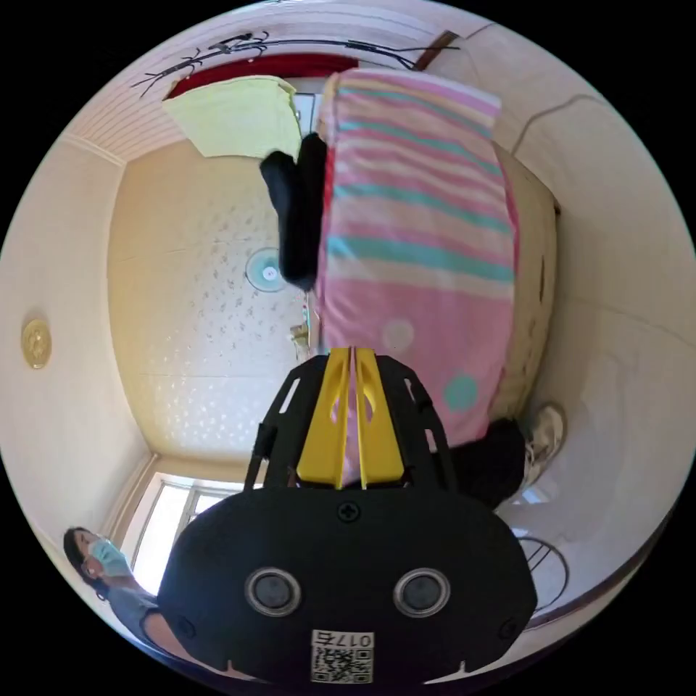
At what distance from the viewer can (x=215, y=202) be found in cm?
109.3

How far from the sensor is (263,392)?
5.873 ft

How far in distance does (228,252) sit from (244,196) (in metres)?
0.458

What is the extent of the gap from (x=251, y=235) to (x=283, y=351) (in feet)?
3.221

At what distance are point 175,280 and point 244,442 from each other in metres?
1.752

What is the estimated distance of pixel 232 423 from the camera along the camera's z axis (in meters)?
1.838

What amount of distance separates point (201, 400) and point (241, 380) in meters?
0.523

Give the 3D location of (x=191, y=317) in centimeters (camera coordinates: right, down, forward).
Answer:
(-133.3, -33.0, 139.6)

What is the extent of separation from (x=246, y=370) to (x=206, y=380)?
1.421 ft

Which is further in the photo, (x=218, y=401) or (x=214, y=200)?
(x=218, y=401)

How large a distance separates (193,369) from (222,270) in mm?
941

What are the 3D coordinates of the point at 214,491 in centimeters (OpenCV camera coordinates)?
(-161.1, 162.4, 178.9)

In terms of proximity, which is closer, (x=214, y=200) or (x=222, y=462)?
(x=214, y=200)

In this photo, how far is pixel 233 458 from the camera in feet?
6.627

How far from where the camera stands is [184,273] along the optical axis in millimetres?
1251

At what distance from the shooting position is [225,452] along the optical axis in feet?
6.425

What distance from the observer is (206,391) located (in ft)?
5.441

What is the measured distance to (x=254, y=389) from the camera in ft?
5.769

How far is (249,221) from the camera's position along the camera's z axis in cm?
123.4

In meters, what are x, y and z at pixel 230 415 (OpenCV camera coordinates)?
(-1.197, 0.593, 1.800)
